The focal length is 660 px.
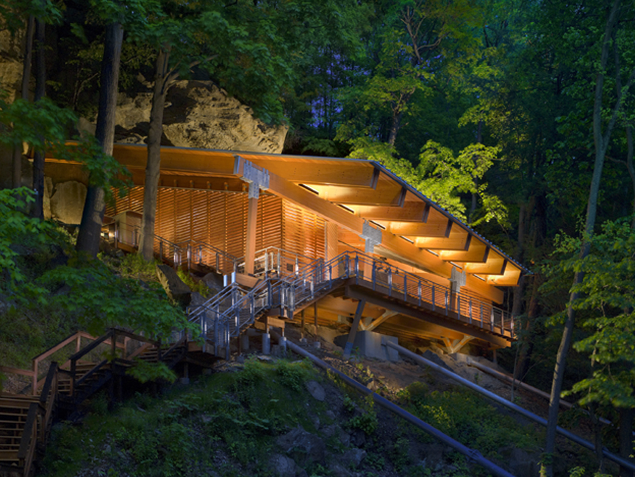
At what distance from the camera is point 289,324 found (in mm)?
19143

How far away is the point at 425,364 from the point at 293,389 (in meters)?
7.44

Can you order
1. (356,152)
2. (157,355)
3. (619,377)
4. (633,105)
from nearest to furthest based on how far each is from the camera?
1. (157,355)
2. (619,377)
3. (633,105)
4. (356,152)

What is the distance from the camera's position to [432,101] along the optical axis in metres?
37.6

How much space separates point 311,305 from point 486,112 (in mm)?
16831

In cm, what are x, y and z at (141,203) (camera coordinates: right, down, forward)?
(-657, -130, 2452)

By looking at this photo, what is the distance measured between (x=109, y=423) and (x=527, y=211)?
24833mm

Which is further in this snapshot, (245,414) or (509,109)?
(509,109)

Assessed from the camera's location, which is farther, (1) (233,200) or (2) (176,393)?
(1) (233,200)

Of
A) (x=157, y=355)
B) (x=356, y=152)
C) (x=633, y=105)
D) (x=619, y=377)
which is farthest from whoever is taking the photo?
(x=356, y=152)

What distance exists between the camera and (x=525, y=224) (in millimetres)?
31604

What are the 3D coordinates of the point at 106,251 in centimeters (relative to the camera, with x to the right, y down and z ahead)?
(-666, 41, 2075)

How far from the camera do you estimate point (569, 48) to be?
20.8 m

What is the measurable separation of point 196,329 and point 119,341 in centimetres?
360

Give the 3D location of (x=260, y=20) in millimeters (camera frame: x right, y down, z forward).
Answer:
(-1683, -6407, 19452)

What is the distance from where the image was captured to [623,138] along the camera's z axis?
20323 mm

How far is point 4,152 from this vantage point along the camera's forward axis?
2053 cm

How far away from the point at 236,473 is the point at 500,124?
79.7ft

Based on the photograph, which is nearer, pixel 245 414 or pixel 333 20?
pixel 245 414

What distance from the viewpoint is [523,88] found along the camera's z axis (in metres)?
30.1

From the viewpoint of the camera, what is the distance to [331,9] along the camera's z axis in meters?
21.7

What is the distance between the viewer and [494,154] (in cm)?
2970

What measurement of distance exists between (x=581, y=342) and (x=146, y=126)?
54.4 ft
